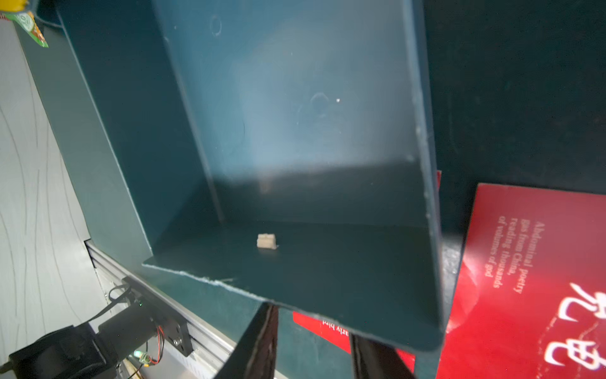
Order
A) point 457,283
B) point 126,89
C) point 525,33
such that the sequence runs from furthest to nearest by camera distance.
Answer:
point 126,89 → point 457,283 → point 525,33

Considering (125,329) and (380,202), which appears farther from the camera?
(125,329)

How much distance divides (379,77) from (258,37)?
7.5cm

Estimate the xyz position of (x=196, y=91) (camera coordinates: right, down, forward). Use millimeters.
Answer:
(-83, -66, 160)

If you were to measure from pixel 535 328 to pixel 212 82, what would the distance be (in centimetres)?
22.7

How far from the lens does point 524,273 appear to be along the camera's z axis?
3.88 inches

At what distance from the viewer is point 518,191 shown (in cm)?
9.2

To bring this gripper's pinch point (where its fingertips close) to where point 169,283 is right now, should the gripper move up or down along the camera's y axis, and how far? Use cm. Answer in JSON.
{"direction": "down", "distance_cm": 8.5}

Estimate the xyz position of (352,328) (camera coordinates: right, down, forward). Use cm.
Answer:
(1.4, 4.0, 6.4)

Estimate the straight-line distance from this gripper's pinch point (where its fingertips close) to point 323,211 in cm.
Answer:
5.5

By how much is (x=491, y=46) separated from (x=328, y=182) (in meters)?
0.091

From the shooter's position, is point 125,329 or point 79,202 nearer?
point 125,329

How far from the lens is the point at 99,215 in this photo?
41.5cm

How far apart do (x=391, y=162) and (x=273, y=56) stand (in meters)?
0.088

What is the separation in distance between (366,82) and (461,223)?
8.1 cm

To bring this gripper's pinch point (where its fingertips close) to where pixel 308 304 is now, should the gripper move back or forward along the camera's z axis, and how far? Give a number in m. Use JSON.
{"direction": "back", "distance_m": 0.020}

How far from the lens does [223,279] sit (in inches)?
3.83

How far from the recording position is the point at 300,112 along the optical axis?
0.126 m

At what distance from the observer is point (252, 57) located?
0.430 ft

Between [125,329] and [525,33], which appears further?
[125,329]

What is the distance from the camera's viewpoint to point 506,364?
4.42 inches

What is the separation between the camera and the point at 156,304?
343mm

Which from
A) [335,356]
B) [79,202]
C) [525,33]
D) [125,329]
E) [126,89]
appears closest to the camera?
[525,33]

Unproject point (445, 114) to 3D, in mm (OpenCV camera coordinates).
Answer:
(65, -31, 99)

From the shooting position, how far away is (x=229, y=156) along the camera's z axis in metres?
0.164

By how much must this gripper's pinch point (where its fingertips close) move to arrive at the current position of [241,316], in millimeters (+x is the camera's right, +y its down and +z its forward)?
(-74, 86, 142)

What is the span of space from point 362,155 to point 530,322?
4.34 inches
